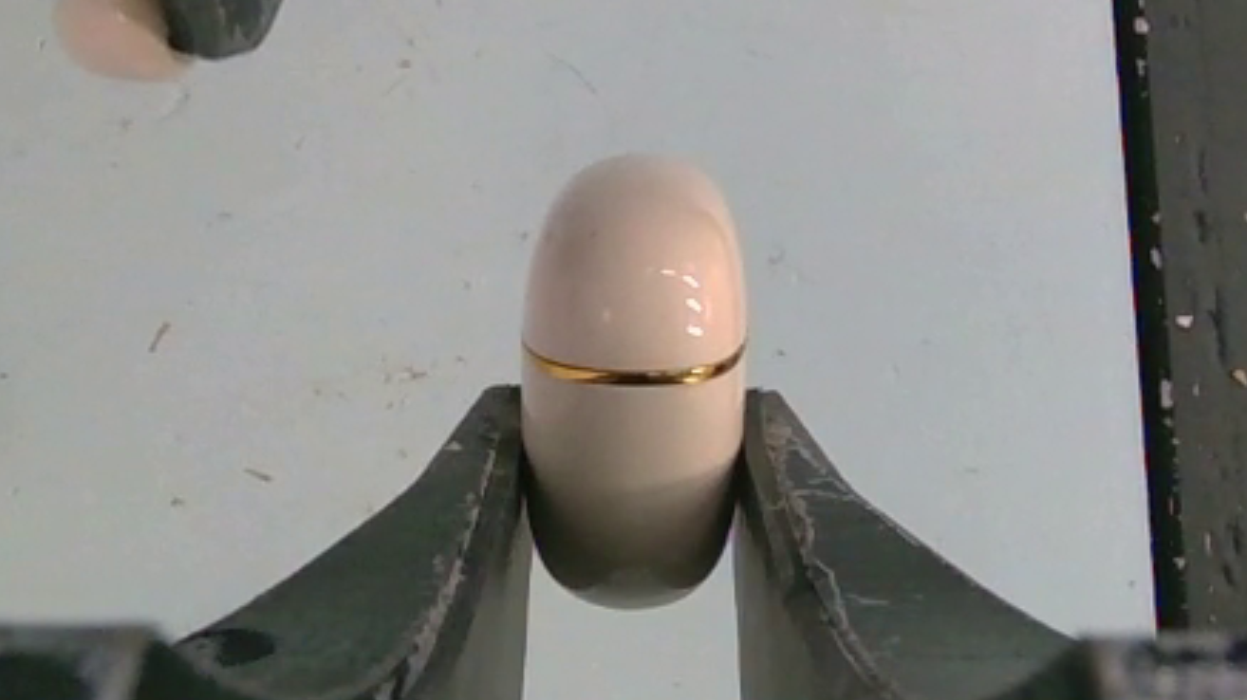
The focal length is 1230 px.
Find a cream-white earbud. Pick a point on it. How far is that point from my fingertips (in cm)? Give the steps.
Where the fingertips would meet: at (644, 423), depth ~ 14.9 cm
Cream-white earbud: at (636, 308), depth ~ 11.6 cm
Ahead = object depth - fingertip depth = 11.6 - 14.9 = -3.3 cm
Right of the fingertips ~ 0.0 cm
Down from the fingertips ~ -1.5 cm
Total distance = sqrt(ahead**2 + right**2 + down**2) = sqrt((-3.3)**2 + 0.0**2 + (-1.5)**2) = 3.6 cm
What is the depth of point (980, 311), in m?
0.315
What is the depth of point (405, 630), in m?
0.080
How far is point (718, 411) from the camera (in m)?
0.118
